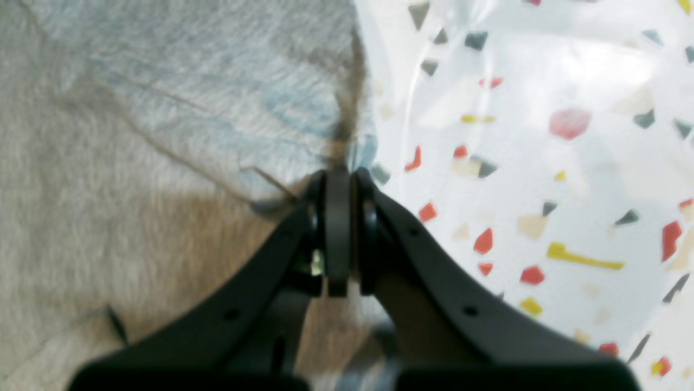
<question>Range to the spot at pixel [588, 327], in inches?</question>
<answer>4.6 inches</answer>
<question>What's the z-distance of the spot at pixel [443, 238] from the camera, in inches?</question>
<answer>4.6 inches</answer>
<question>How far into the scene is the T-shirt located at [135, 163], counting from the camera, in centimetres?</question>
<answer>12.6 centimetres</answer>
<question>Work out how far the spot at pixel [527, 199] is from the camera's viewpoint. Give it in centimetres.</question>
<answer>11.2 centimetres</answer>
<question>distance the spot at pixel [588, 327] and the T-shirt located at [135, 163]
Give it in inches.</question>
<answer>7.8 inches</answer>
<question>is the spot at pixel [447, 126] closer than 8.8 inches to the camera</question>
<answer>Yes</answer>
